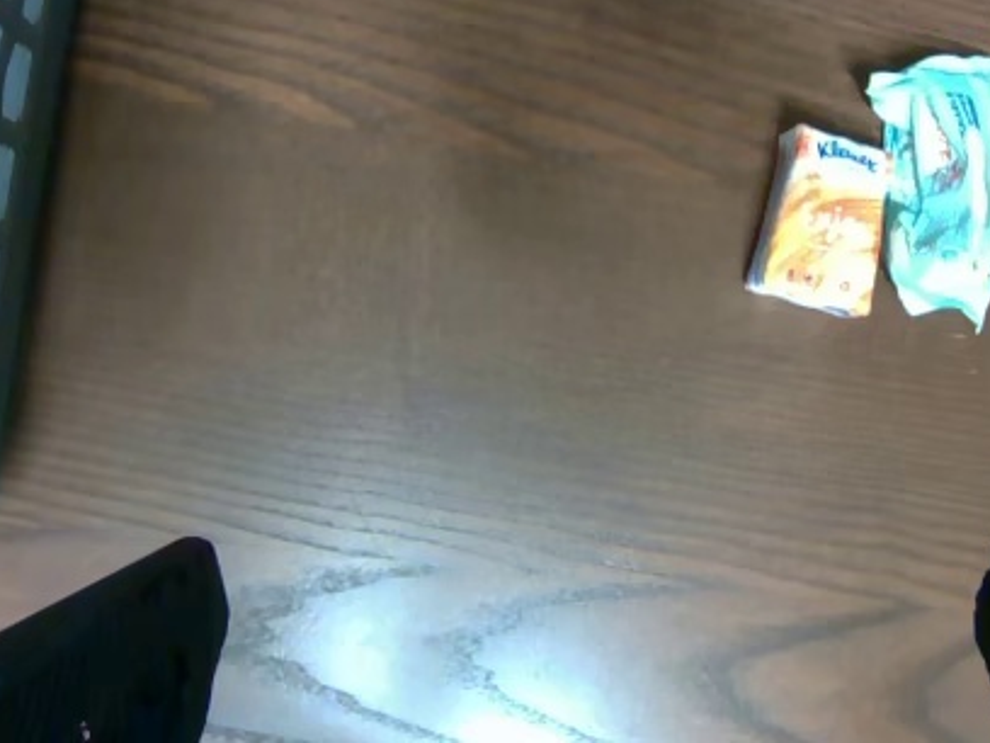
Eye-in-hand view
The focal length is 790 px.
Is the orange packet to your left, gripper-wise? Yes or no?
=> no
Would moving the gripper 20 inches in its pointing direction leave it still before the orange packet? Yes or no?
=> no
